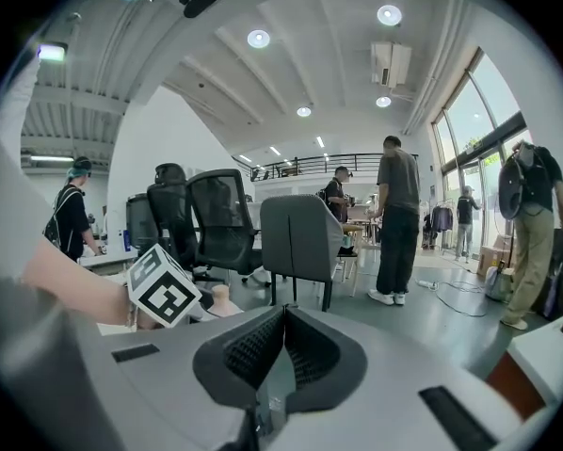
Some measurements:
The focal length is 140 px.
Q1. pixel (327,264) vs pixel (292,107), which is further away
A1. Between pixel (327,264) and pixel (292,107), the more distant from the lens is pixel (292,107).

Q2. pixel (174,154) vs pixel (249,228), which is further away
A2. Between pixel (174,154) and pixel (249,228), the more distant from the lens is pixel (174,154).

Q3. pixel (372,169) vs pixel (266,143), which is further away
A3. Between pixel (372,169) and pixel (266,143), the more distant from the lens is pixel (266,143).

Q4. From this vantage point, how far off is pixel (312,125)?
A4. Judging by eye, pixel (312,125) is 5.44 meters from the camera.

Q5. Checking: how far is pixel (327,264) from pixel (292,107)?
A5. Pixel (327,264) and pixel (292,107) sit about 7.07 meters from each other.

